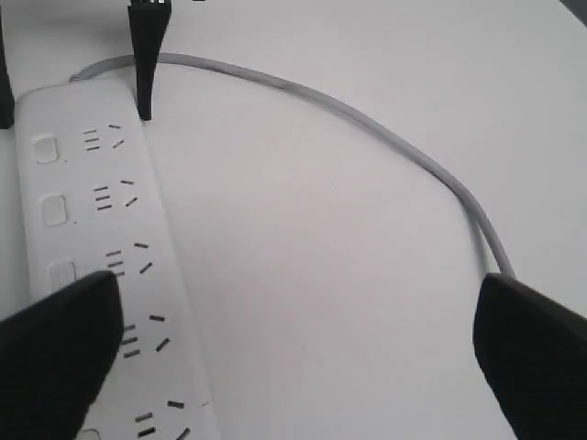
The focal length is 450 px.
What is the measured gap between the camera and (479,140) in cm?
33.4

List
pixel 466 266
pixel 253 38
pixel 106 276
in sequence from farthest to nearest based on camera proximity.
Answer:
pixel 253 38, pixel 466 266, pixel 106 276

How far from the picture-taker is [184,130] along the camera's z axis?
0.312 metres

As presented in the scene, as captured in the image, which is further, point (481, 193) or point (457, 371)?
point (481, 193)

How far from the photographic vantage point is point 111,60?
33.5 cm

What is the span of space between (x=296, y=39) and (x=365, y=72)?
0.205 feet

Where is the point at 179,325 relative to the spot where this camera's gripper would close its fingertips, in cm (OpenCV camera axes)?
(-5.7, 2.8, 10.1)

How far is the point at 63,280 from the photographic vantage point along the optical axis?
0.226 m

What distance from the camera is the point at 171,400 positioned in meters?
0.203

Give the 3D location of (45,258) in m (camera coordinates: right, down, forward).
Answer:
(-0.126, 0.030, 0.232)

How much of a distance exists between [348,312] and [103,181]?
0.518 feet

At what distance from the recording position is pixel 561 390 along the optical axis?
3.40 inches

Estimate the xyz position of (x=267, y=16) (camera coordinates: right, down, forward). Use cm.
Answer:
(-2.1, -15.2, 37.8)

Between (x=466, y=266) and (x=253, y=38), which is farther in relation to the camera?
(x=253, y=38)

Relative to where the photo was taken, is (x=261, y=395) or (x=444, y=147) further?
(x=444, y=147)

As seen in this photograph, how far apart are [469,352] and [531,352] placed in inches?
6.97

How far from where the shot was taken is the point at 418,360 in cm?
25.2

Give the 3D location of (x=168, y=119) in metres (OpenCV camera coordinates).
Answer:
(-0.086, -0.055, 0.316)

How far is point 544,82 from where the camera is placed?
14.59 inches

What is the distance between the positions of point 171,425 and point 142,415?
0.014 m

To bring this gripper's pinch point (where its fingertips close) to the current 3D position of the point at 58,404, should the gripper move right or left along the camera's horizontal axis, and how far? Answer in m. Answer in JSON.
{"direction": "left", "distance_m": 0.049}

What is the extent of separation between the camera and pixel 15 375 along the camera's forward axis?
0.258 ft

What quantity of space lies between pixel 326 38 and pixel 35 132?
22.7 cm

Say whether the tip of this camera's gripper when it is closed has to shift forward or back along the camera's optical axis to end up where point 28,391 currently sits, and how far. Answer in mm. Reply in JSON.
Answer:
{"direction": "back", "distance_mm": 37}

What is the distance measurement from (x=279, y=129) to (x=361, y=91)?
2.98 inches

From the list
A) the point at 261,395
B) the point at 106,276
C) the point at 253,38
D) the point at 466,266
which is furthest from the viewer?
the point at 253,38

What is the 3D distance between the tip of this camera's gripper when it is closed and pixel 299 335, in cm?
13.9
